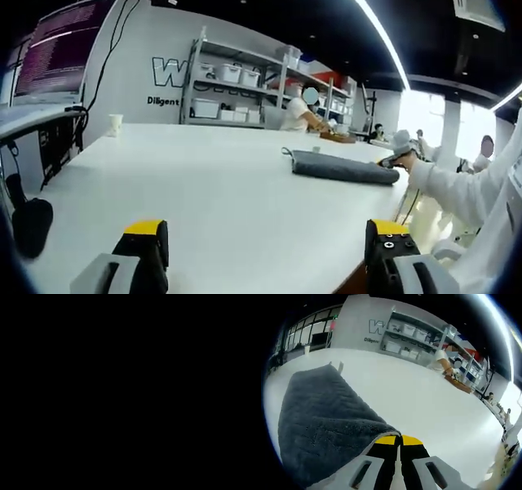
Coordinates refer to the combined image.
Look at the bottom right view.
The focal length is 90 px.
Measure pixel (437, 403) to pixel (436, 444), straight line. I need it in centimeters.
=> Somewhere around 17.5 cm.
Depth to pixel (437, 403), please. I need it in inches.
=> Maybe 11.3 in.
